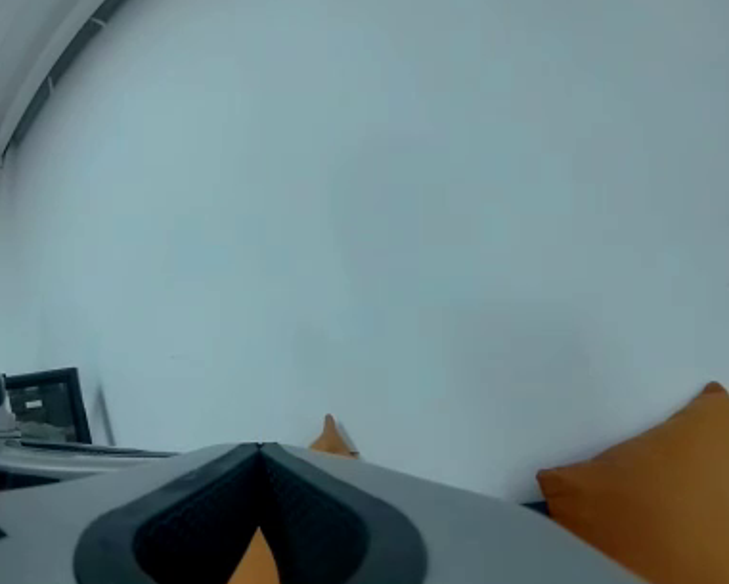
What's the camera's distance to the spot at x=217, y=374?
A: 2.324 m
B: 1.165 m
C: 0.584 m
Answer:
C: 0.584 m
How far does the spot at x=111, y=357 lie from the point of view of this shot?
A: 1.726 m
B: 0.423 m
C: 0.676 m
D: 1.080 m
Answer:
C: 0.676 m
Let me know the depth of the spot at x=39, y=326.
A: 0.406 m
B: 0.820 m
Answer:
B: 0.820 m
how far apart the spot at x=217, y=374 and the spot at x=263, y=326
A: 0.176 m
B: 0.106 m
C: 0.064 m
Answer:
A: 0.176 m
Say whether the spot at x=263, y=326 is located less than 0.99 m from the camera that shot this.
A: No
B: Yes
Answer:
B: Yes
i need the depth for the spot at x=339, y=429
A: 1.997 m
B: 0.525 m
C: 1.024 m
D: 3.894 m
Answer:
B: 0.525 m
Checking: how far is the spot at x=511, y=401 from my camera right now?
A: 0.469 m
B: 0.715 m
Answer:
A: 0.469 m
